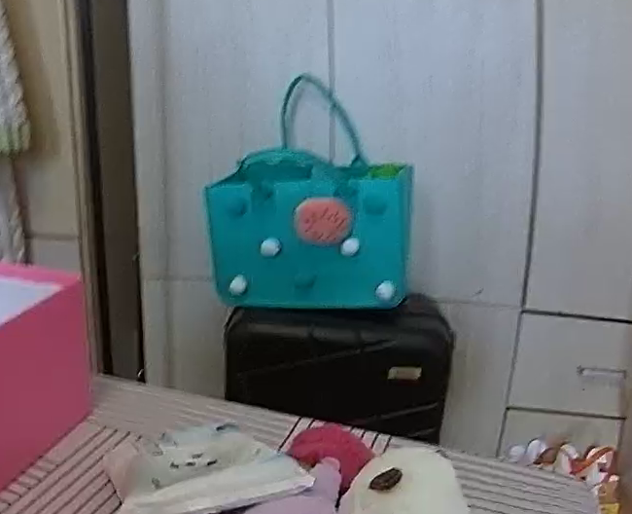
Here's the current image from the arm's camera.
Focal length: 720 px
From where this photo was taken, how far away is the spot at pixel (323,480)?
a) 37 cm b) 80 cm
a
Tell me the distance between the spot at pixel (346,146) and the spot at pixel (485,90).
a) 26 cm b) 55 cm
a
200 cm — is the spot at pixel (72,81) closer than that to the camera?
a) No b) Yes
b
Is the spot at pixel (346,146) further back in the scene than the spot at pixel (352,181)?
a) No b) Yes
b
